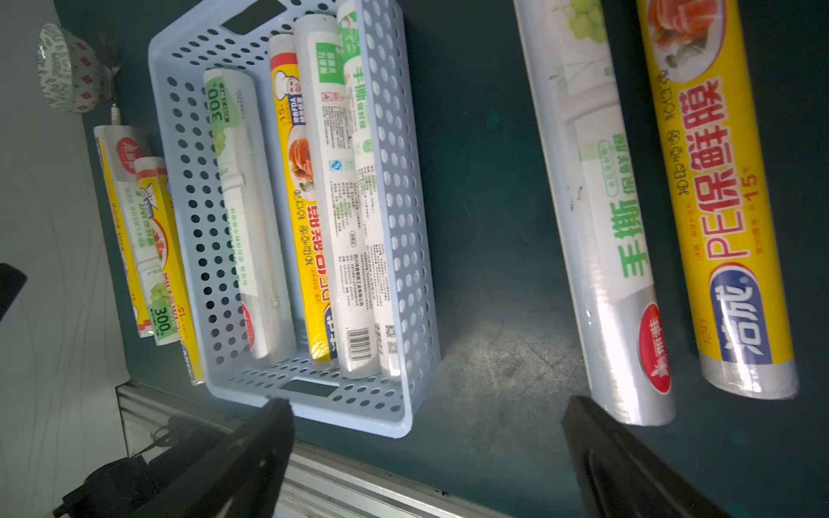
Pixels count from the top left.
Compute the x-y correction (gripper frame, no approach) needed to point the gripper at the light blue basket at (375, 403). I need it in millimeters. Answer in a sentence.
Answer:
The alignment correction needed for the light blue basket at (375, 403) in the gripper's frame is 43 millimeters to the left and 121 millimeters down.
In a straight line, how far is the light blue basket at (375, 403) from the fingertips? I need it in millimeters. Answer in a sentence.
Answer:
The light blue basket at (375, 403) lies roughly 162 millimeters from the fingertips.
